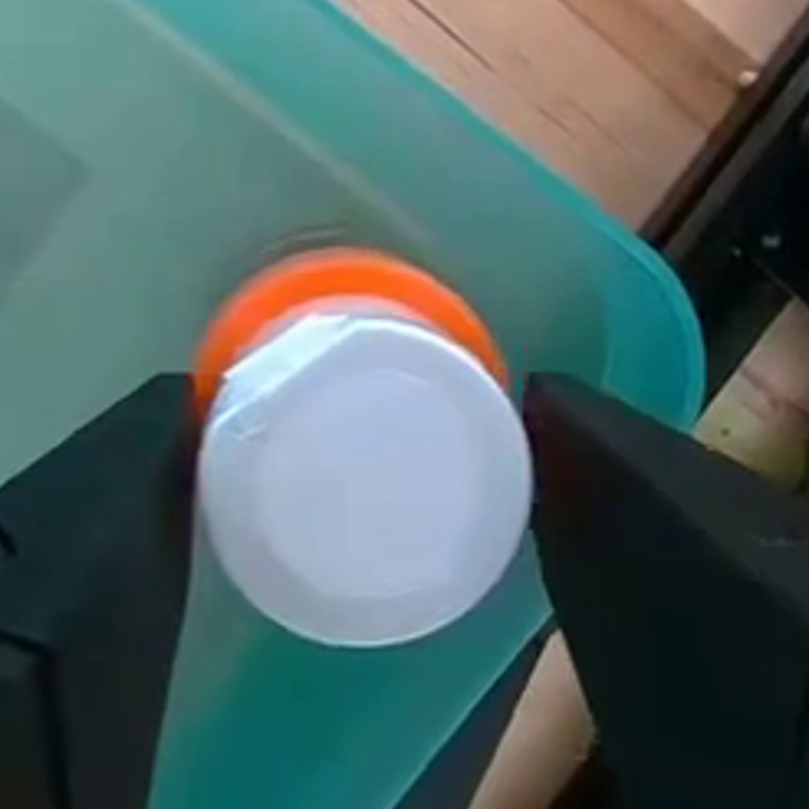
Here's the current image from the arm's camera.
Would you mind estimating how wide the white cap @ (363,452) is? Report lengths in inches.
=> About 1.1in.
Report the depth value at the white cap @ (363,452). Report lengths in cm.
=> Maybe 9.0cm.
